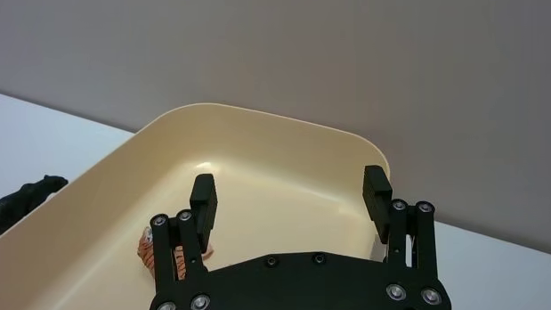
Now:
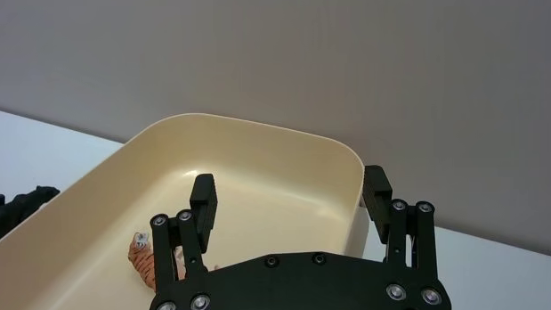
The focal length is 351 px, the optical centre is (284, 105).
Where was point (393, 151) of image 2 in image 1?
[418, 148]
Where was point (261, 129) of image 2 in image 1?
[276, 121]
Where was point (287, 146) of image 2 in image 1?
[304, 140]
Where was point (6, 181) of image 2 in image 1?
[10, 170]
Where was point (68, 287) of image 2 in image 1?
[75, 282]
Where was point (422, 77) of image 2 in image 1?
[454, 70]
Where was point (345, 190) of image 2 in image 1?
hidden
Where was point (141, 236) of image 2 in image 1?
[150, 231]
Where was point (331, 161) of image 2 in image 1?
[350, 157]
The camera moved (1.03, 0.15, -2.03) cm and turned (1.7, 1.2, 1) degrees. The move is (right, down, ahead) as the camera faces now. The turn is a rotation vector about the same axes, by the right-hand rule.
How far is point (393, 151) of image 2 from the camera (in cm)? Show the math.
Same point in image 1: (418, 148)
Lens distortion: small
Corrected for the turn = (418, 148) rotated by (-1.7, -1.2, -1) degrees = (411, 156)
Shift in x = 411 - 393 = 18 px
Pixels from centre = 411 - 284 = 127 px
Depth = (focal length * move right - pixels from centre * move ahead) / shift = (351 * 1.03 - 127 * (-2.03)) / 18 = (361.53 - (-257.81)) / 18 = 619.34 / 18 = 34.4 cm
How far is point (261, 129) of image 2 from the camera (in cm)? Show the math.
Same point in image 1: (276, 121)
Lens distortion: small
Corrected for the turn = (276, 121) rotated by (-1.7, -1.2, -1) degrees = (269, 132)
Shift in x = 269 - 261 = 8 px, too small to triangulate
Estimated depth ~ 38.8 cm
